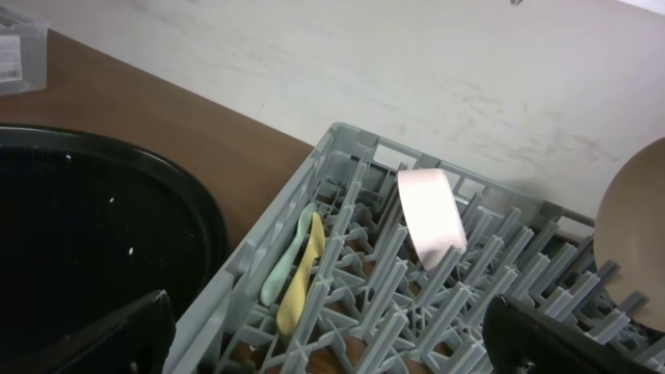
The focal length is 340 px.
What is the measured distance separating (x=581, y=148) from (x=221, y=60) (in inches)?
25.35

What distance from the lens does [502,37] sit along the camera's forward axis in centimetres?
49.5

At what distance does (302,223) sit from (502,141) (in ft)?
1.23

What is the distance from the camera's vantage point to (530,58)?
49.3 cm

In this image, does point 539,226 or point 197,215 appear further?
point 539,226

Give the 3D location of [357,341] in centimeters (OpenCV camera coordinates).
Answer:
(2.5, 13.4, 28.9)

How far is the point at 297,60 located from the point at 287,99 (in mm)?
74

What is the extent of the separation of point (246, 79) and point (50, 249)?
1.521 feet

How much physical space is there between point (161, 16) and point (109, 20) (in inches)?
5.50

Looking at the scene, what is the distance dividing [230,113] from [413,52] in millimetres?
362

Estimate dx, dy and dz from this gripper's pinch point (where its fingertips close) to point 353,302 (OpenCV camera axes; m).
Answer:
(0.023, 0.074, 0.219)

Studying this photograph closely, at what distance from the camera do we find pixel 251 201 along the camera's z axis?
436 millimetres

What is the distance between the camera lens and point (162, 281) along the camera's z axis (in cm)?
28.9

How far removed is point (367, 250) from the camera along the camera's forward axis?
15.77 inches

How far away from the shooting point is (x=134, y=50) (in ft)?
2.35

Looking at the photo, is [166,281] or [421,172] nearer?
[166,281]

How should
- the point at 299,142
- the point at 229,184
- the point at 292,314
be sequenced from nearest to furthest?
the point at 292,314 → the point at 229,184 → the point at 299,142

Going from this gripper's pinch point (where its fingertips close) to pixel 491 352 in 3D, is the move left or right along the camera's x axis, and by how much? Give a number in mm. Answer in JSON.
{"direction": "right", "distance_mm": 45}

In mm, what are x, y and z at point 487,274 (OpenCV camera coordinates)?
(199, 111, 421)

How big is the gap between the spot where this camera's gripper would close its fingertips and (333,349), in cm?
20.8

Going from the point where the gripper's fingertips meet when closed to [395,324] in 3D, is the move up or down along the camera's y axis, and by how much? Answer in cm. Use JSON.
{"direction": "down", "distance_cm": 5.5}

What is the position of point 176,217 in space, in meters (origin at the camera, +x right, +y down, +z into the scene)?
(-0.164, 0.034, 0.359)

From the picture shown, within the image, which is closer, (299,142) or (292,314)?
(292,314)

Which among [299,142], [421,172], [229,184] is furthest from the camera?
[299,142]

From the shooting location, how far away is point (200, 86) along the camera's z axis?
69.6cm

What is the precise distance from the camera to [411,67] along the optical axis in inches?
21.67

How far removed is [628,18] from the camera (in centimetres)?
44.2
